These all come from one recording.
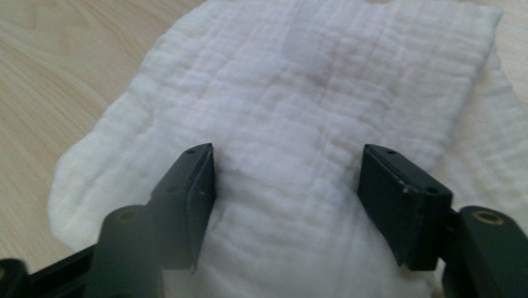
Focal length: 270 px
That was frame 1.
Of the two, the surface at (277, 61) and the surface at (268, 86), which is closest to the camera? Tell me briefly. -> Going with the surface at (268, 86).
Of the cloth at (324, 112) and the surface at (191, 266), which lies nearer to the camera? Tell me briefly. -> That's the surface at (191, 266).
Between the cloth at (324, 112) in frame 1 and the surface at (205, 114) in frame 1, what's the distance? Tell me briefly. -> Approximately 0.049 meters.
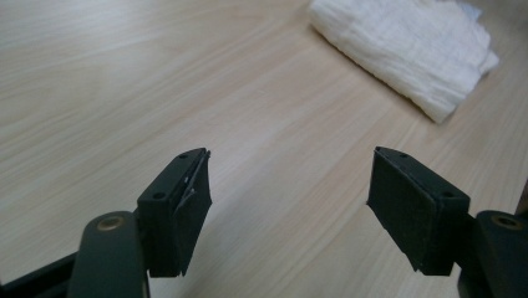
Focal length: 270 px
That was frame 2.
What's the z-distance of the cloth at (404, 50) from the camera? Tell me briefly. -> About 0.225 meters.
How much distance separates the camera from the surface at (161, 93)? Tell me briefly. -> I'd estimate 0.171 meters.
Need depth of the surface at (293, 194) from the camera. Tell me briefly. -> Maybe 0.157 meters.
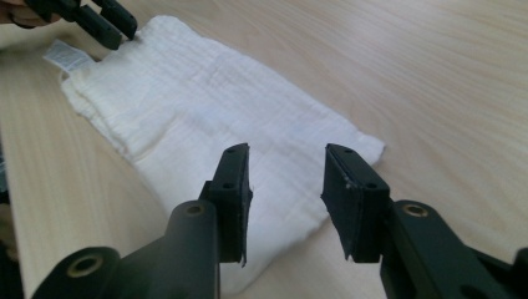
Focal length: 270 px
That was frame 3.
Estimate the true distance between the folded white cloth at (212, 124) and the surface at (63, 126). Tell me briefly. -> roughly 0.147 meters
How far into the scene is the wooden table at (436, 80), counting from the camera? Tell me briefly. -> About 0.211 meters.
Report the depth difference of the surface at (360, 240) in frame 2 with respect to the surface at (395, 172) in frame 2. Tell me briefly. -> Just about 0.068 meters.
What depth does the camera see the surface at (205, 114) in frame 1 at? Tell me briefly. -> Somewhere near 0.112 meters.
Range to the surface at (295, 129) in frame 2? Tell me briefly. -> 0.180 meters, roughly.
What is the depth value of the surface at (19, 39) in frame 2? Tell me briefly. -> Its depth is about 0.169 meters.
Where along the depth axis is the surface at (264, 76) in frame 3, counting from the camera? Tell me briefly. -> Depth: 0.243 meters.
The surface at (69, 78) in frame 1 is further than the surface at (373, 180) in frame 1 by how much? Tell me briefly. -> About 0.067 meters.
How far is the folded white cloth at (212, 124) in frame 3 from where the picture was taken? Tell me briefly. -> I'd say 0.220 meters.
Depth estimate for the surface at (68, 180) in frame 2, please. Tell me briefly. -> Somewhere near 0.134 meters.
